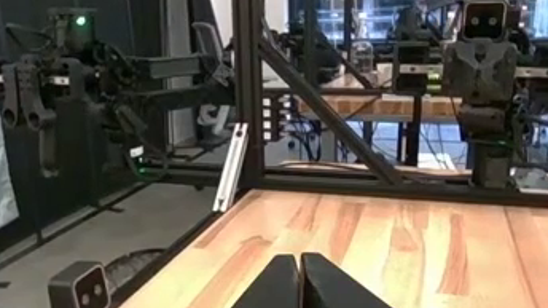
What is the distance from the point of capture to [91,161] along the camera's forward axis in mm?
3272

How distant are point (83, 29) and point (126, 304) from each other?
1.737ft

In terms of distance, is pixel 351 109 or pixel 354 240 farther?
pixel 351 109

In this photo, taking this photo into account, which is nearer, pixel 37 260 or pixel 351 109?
pixel 351 109

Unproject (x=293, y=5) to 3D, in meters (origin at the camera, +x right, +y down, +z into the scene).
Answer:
(0.151, -1.138, 4.107)

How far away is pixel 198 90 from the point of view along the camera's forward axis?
99.6 centimetres

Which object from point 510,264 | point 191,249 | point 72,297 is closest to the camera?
point 72,297

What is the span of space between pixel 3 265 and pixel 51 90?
2.075m

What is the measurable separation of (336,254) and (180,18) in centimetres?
339.0

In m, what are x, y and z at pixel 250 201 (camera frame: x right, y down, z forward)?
(-0.035, 0.072, 0.776)

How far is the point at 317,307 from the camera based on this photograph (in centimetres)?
8.5

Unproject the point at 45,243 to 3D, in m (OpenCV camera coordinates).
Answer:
(-1.274, 0.496, 2.815)

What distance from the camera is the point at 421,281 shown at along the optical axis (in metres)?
0.518

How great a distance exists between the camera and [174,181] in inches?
35.43

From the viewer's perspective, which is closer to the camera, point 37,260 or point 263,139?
point 263,139

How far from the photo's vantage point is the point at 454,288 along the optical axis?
50.2cm

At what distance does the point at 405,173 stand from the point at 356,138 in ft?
0.421

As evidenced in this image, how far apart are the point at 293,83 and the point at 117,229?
2490 millimetres

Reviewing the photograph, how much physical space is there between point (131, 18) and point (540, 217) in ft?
11.105

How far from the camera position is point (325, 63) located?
2.500 meters

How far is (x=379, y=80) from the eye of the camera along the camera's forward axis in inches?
78.54

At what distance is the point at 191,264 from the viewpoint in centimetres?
57.0

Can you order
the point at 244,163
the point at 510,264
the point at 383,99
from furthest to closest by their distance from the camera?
the point at 383,99 > the point at 244,163 > the point at 510,264
